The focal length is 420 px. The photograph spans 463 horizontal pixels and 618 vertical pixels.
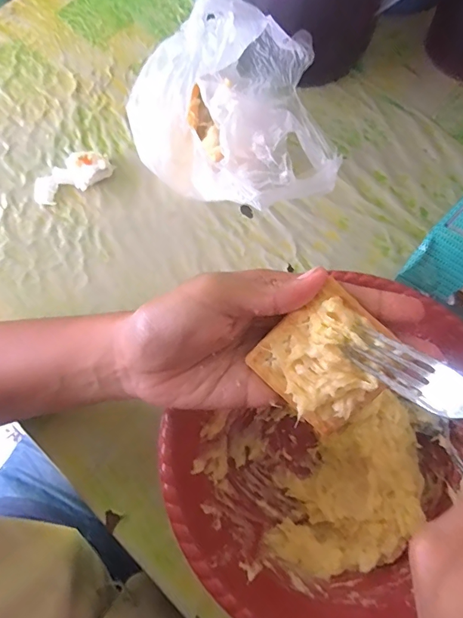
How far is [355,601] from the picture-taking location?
0.799ft

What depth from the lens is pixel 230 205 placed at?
371 mm

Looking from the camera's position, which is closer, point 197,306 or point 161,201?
point 197,306

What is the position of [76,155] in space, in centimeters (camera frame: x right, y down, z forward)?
(-14.1, -14.0, 37.8)

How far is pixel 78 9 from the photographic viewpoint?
0.460m

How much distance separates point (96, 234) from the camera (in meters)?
0.374

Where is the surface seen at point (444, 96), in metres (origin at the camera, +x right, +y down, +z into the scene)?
(0.214, -0.213, 0.406)

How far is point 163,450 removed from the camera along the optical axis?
0.250m

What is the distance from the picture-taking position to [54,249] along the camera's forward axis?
1.204 feet

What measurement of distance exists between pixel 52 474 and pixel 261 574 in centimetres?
31.4

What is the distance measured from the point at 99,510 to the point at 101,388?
0.113 metres

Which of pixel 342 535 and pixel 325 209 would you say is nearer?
pixel 342 535

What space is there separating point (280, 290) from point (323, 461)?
0.163 meters

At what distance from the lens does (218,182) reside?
0.976 ft

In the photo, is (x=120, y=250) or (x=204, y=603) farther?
(x=120, y=250)

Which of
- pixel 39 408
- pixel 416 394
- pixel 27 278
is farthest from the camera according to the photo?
pixel 27 278

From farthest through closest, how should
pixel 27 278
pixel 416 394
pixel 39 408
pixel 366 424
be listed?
pixel 27 278 > pixel 366 424 > pixel 39 408 > pixel 416 394

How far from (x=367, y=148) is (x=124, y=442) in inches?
13.33

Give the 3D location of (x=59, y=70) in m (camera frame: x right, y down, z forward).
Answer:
(-0.179, -0.249, 0.430)

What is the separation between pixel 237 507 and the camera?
28.8cm

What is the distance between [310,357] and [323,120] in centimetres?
29.1

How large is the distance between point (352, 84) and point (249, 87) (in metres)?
0.138

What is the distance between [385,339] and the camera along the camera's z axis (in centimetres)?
20.2
